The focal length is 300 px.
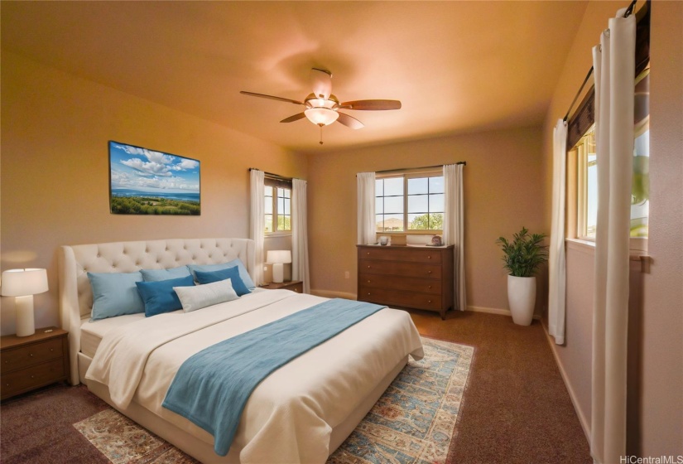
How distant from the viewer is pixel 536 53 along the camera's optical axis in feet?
7.98

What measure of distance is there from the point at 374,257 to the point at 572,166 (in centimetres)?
278

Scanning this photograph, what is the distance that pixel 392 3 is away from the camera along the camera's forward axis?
1.88 meters

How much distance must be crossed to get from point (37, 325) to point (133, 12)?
103 inches

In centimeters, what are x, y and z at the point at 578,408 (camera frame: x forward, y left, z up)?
(206, -161, -119)

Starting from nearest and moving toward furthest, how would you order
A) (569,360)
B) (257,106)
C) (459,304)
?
1. (569,360)
2. (257,106)
3. (459,304)

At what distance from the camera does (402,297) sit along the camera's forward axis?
14.9 feet

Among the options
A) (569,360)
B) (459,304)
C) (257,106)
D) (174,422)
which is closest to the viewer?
(174,422)

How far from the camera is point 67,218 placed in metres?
2.76

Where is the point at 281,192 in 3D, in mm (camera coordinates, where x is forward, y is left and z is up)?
(5305, 1058, 688)

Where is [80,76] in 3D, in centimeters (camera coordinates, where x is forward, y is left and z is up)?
(279, 240, 143)

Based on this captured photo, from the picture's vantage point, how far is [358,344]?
204 cm

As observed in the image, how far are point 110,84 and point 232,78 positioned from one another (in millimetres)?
1236

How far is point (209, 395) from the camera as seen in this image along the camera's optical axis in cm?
156

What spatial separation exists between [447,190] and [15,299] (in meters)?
4.89

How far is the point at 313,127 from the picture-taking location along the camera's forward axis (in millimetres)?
4207

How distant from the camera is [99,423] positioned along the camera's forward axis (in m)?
2.00

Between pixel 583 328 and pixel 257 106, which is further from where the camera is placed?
pixel 257 106

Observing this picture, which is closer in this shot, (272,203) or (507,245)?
(507,245)

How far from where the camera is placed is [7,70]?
7.86ft

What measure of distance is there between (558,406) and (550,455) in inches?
22.8

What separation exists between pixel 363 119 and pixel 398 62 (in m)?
1.36

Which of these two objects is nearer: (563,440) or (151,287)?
(563,440)
